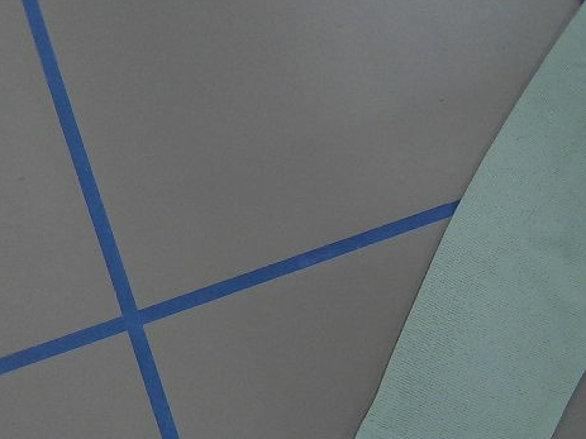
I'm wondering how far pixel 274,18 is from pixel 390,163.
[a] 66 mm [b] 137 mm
b
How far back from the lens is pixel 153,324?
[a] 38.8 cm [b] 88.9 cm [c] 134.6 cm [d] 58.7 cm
a
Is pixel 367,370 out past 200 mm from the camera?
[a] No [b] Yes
b
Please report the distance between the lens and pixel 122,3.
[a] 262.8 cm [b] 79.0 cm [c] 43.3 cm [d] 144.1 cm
c
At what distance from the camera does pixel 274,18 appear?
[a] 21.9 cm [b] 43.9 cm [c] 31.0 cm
b
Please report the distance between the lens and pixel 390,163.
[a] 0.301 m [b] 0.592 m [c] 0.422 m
c
